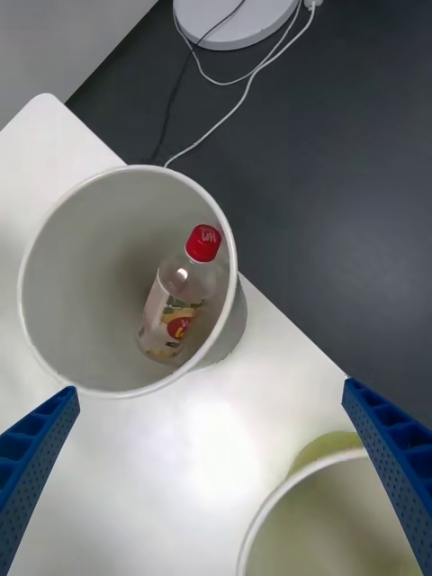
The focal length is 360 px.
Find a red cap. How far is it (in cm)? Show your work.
Pixel: (202, 243)
Endpoints: (196, 259), (212, 227)
Apparent size = √((212 - 196)² + (259 - 227)²) = 36 px
True size ≈ 3.5 cm
Distance from the camera = focal length · true size / apparent size = 360 · 3.5 / 36 = 35.0 cm
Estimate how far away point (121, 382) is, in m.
0.329
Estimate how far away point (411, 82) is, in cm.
128.7
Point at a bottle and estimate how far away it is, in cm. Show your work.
Pixel: (177, 292)
Endpoints: (155, 278), (202, 304)
Apparent size = √((202 - 155)² + (304 - 278)²) = 54 px
True size ≈ 5.7 cm
Distance from the camera = focal length · true size / apparent size = 360 · 5.7 / 54 = 38.0 cm
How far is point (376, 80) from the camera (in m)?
1.323
